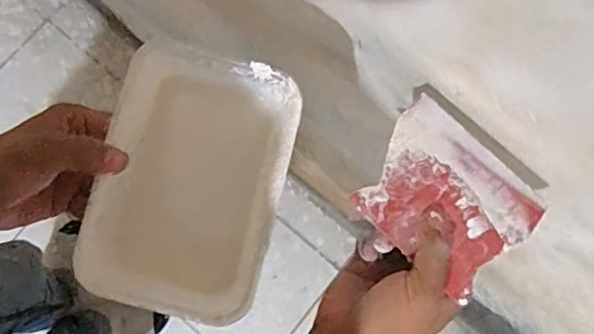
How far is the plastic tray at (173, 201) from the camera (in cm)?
39.4
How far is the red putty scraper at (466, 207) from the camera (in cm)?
43.4
